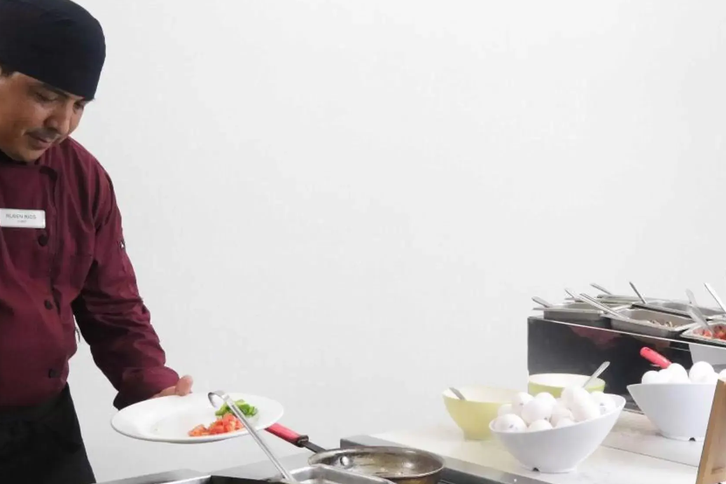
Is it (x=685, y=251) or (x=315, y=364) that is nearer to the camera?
(x=315, y=364)

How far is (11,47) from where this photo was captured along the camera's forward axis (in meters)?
2.02

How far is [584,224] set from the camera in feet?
15.9

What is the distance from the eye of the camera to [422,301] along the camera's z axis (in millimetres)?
4317

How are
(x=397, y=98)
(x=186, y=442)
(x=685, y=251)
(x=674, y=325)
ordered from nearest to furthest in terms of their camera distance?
(x=186, y=442) → (x=674, y=325) → (x=397, y=98) → (x=685, y=251)

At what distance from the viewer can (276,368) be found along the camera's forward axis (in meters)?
3.93

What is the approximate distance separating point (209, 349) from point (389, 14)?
1.26 metres

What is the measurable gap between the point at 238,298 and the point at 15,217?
5.37ft

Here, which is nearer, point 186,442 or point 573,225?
point 186,442

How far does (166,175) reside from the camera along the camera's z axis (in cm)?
361

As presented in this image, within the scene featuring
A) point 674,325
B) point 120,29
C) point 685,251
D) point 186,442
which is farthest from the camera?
point 685,251

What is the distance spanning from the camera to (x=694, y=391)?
2.04 m

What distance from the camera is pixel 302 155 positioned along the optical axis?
3.95 meters

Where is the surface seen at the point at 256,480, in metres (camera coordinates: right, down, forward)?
(-0.15, 0.34, 1.79)

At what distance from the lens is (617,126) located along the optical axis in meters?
4.95

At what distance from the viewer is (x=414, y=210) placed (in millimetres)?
4269

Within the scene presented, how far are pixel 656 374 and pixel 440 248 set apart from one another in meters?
2.28

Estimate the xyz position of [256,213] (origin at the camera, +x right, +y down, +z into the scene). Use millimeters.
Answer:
(-321, -87, 3841)

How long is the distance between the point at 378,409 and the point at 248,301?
683mm

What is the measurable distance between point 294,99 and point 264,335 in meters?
0.73

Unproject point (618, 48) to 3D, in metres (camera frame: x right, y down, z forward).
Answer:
(1.00, -0.76, 4.93)

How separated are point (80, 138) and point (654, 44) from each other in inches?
102

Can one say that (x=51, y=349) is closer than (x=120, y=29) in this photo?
Yes
